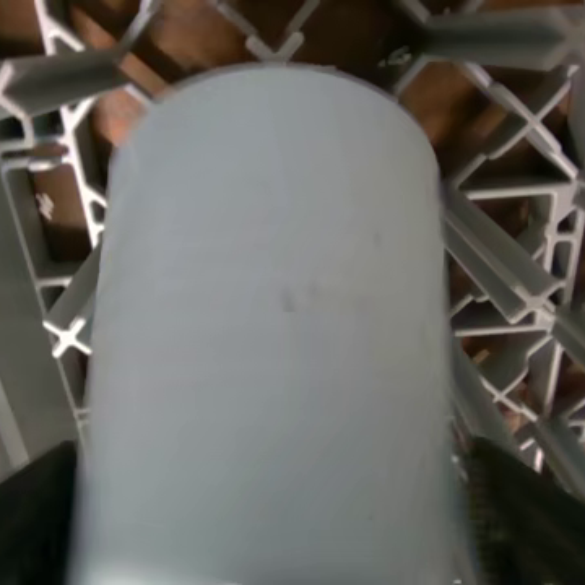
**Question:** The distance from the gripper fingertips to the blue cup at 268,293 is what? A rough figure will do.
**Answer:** Around 4 centimetres

